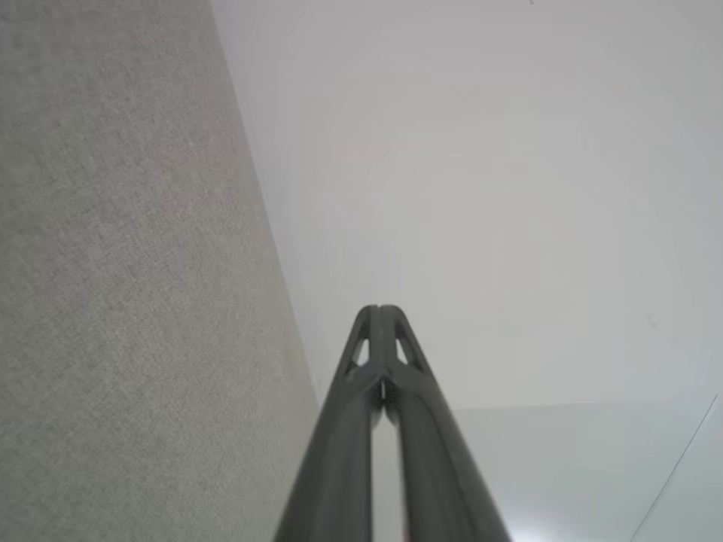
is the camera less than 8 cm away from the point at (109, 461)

no

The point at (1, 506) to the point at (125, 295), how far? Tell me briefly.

Around 8.7 cm.

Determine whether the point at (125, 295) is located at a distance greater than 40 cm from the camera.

no

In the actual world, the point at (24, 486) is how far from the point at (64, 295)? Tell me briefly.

Best guess: 6.9 cm.

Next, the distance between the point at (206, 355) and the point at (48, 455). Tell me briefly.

Roughly 9.4 cm.

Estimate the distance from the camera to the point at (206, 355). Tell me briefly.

Approximately 22.6 cm.

